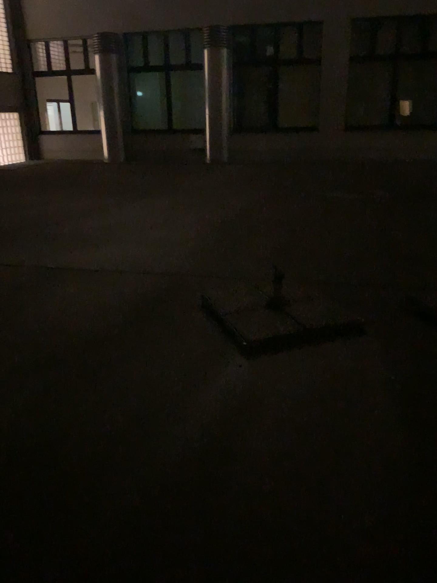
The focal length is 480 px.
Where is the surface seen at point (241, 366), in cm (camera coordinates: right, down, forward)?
(14, 47, 280)

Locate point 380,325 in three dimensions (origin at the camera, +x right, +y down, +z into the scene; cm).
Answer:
(109, 27, 324)

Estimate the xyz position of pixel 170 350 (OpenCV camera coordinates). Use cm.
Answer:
(-29, 41, 299)

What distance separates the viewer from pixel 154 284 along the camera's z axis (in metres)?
4.05

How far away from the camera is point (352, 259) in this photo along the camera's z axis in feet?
15.0

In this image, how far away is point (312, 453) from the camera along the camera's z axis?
2.10 m

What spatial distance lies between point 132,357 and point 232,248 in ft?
7.57

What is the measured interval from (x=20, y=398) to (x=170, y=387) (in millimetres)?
791

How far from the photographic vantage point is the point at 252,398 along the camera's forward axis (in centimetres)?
250

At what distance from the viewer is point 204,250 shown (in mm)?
4926

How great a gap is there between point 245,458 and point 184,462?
0.87ft

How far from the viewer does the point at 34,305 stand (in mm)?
3713

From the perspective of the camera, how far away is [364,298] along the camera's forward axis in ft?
12.1

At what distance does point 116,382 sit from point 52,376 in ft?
1.28

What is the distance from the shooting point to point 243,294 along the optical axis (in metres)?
3.60

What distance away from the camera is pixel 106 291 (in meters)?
3.93
